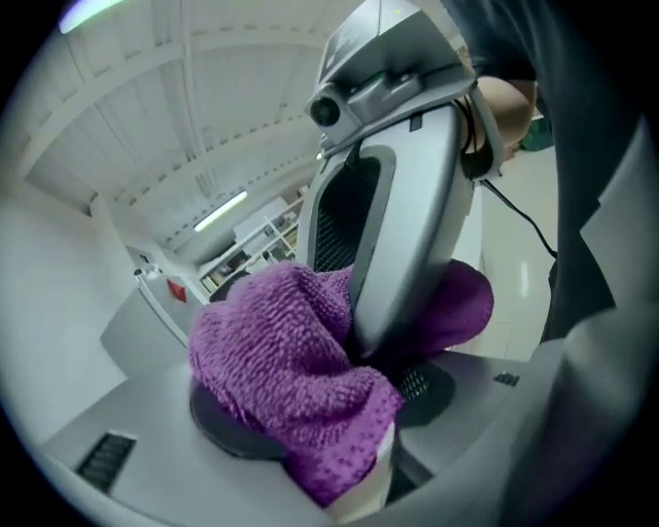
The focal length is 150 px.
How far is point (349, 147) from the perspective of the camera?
95mm

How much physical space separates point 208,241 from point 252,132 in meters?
2.731

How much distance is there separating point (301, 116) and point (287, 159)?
1.297m

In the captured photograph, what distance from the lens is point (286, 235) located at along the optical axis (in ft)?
11.961

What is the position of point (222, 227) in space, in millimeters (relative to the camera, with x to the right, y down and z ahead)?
(-2618, -825, 3428)

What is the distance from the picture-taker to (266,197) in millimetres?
3833

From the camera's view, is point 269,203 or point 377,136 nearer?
point 377,136

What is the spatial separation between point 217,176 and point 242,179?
2.418 feet

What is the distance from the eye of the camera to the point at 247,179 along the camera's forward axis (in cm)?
308.6

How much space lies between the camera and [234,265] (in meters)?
3.551

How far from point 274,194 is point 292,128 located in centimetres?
183.6

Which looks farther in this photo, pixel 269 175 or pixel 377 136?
pixel 269 175

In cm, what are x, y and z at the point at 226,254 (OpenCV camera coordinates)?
(-218.0, -13.3, 299.8)

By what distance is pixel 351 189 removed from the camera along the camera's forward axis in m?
0.103

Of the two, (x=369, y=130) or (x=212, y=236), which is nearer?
(x=369, y=130)

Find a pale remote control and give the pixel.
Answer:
(365, 481)

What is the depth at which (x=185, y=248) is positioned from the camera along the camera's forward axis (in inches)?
115.36

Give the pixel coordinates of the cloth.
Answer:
(282, 372)

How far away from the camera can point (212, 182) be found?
7.494ft
